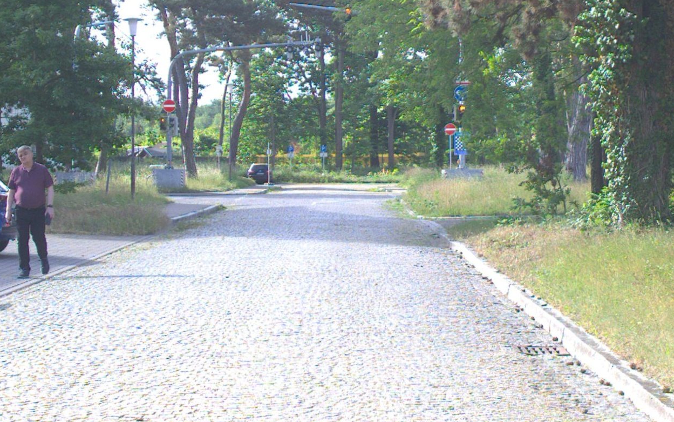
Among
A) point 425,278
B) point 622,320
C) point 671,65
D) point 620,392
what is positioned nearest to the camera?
point 620,392

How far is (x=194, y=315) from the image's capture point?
60.5 ft

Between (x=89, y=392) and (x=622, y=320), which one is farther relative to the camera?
(x=622, y=320)

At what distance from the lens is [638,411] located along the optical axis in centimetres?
1217

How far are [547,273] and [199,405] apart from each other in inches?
451

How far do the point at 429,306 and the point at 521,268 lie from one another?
4656mm

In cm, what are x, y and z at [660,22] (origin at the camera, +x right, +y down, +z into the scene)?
(472, -273, 2696)

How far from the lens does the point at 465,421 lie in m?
11.3

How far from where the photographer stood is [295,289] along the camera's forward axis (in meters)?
21.9

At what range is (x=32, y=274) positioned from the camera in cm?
2607

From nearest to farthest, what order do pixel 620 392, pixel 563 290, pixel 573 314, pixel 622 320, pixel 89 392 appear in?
1. pixel 89 392
2. pixel 620 392
3. pixel 622 320
4. pixel 573 314
5. pixel 563 290

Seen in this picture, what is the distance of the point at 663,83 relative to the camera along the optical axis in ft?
88.2

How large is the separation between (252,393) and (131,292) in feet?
32.8

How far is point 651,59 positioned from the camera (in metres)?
26.7

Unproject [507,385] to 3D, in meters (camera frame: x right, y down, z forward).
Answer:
(1.21, 1.22, 13.10)

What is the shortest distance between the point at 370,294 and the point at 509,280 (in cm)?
328

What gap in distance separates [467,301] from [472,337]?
4216 millimetres

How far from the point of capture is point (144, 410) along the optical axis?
11449mm

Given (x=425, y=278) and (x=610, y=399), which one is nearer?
(x=610, y=399)

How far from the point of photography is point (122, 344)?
1575 cm

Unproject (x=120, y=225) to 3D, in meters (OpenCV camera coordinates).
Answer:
(-4.68, 0.30, 39.96)

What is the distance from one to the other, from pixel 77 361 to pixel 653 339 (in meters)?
4.47

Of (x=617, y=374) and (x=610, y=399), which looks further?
(x=617, y=374)
